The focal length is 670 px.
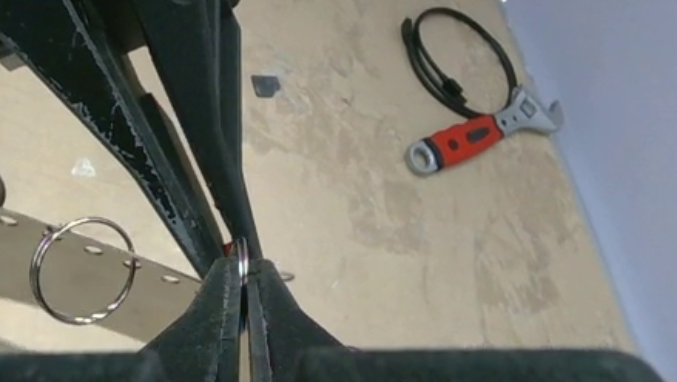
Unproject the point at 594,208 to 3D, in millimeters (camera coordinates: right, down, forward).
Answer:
(275, 17, 771)

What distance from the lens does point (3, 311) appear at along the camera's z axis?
1.326 feet

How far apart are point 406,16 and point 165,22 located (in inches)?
25.49

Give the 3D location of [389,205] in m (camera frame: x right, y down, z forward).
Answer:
(0.043, 0.012, 0.613)

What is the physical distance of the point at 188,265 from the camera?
1.587 feet

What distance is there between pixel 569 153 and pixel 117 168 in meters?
0.53

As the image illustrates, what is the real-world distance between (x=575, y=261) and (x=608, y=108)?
0.592ft

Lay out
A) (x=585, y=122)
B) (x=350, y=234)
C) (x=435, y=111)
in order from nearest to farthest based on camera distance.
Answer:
(x=350, y=234) < (x=435, y=111) < (x=585, y=122)

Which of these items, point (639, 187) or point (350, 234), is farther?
point (639, 187)

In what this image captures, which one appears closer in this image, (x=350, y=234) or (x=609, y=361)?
(x=609, y=361)

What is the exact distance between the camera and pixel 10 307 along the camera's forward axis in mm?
407

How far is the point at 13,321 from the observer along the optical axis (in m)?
0.41

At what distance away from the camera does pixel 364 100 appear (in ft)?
2.16

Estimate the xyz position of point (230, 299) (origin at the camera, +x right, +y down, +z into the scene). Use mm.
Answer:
(-18, 18, 111)

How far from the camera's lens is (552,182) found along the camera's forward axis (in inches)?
29.74

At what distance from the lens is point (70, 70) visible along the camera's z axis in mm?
141

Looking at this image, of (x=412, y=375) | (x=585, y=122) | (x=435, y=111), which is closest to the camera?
(x=412, y=375)

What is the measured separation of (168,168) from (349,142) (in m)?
0.47

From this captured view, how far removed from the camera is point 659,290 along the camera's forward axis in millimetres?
715

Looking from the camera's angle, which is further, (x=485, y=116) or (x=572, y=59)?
(x=572, y=59)

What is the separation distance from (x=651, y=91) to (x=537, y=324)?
280 millimetres

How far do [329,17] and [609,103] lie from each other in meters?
0.33

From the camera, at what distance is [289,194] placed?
1.839 feet
